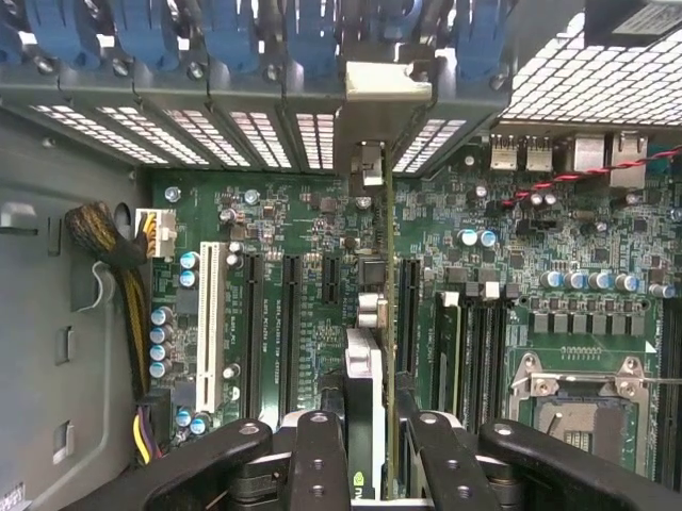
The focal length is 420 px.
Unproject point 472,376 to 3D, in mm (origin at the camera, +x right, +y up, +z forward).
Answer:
(71, -62, 223)

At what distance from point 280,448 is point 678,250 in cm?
24.0

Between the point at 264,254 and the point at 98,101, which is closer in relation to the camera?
the point at 98,101

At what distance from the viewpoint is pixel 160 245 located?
201 mm

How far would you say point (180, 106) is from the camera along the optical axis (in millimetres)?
123

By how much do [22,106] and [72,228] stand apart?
0.044m

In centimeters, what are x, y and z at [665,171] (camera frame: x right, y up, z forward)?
(17.6, 4.8, 22.4)

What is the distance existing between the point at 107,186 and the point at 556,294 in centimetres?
23.1

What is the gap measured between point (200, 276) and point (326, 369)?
0.267 ft

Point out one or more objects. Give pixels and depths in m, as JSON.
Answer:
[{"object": "processor socket", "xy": [582, 410], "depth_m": 0.223}, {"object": "gpu", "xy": [368, 388], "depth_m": 0.136}, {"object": "green motherboard", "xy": [297, 212], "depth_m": 0.222}]

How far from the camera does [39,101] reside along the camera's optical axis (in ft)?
0.395

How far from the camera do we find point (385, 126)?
13.2 cm

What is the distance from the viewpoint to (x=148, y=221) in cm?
19.4

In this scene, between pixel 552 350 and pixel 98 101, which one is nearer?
pixel 98 101

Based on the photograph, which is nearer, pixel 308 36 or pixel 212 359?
pixel 308 36

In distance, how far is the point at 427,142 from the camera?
0.155 meters

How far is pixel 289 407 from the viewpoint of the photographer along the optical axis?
0.727 feet

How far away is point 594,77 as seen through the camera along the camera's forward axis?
142mm
